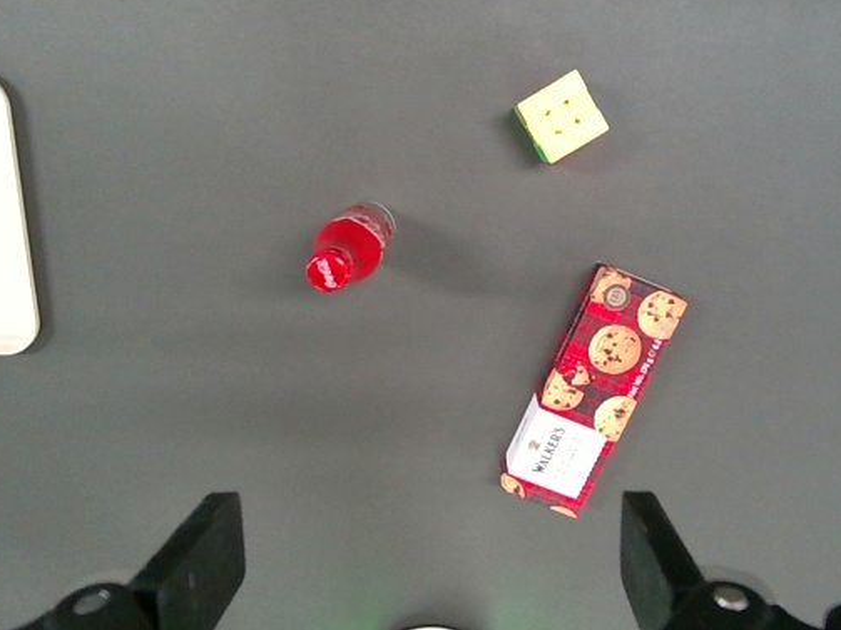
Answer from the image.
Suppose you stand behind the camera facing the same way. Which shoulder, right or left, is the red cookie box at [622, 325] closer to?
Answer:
right
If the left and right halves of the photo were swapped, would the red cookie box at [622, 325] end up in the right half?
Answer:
no
